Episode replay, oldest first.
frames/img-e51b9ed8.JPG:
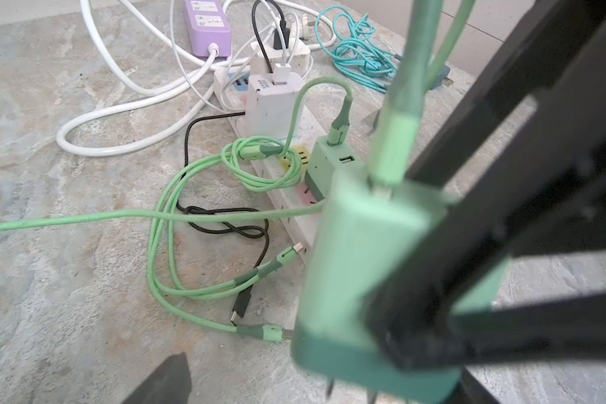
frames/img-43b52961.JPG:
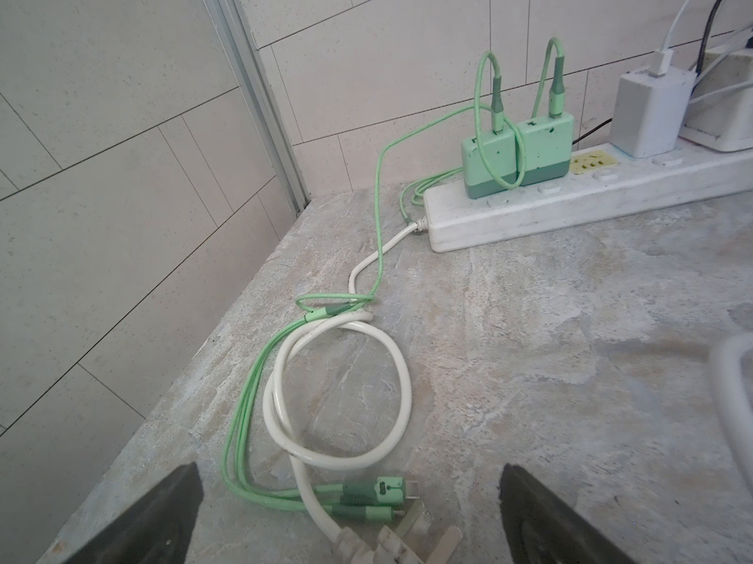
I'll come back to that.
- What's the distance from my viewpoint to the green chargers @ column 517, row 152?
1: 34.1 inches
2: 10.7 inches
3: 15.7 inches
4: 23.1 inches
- 2
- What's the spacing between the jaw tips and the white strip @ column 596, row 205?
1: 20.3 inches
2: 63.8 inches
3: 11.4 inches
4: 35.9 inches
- 3
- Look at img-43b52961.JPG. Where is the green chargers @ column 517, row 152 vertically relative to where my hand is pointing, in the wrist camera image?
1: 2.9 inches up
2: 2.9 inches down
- 1
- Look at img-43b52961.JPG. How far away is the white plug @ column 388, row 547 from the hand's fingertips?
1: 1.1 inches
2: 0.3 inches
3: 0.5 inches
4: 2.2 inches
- 4
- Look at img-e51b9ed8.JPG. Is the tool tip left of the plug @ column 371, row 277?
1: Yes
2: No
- 1
